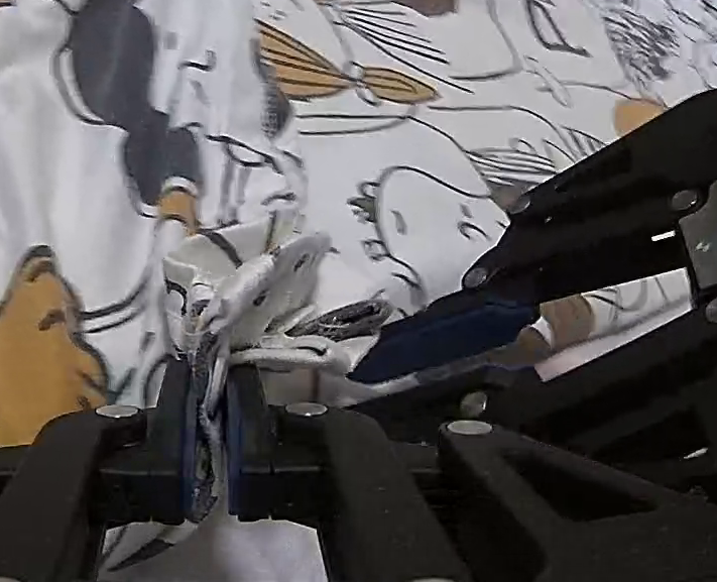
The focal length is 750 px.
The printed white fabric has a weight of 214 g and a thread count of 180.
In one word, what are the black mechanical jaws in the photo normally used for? gripping
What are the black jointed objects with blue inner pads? robot grippers
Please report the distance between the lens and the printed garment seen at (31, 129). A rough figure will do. The printed garment seen at (31, 129) sits about 21 cm away.
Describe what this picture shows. Two black robotic grippers with blue pads are handling a white fabric printed with cartoon drawings in black, grey and orange-brown.
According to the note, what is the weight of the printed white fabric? 214 g
